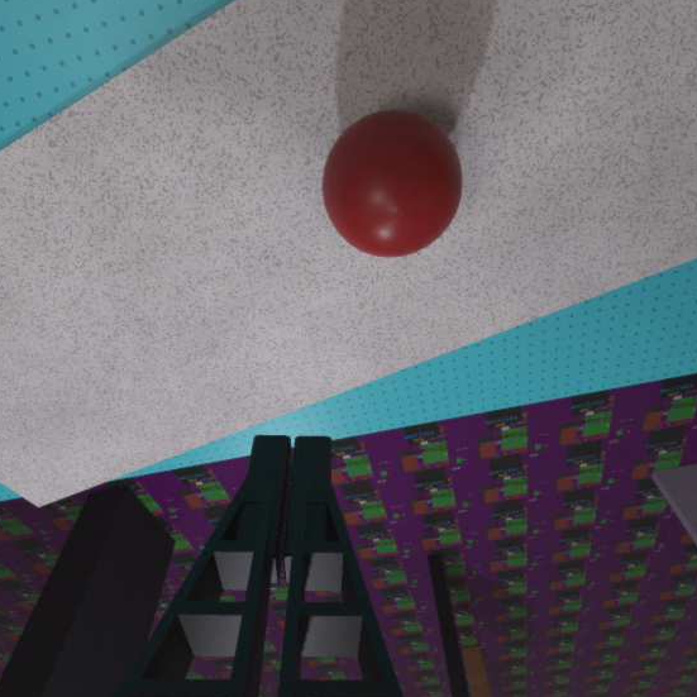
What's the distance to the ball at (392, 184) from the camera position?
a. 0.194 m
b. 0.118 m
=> a
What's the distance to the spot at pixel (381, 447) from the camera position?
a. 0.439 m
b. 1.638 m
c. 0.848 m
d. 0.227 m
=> b
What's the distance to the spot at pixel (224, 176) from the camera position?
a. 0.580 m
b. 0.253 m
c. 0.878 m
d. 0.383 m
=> b
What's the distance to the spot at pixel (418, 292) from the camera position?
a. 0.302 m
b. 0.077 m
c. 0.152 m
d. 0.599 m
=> a
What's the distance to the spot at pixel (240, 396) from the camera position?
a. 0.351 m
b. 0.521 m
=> a
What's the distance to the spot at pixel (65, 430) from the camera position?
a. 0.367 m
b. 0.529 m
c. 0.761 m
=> a
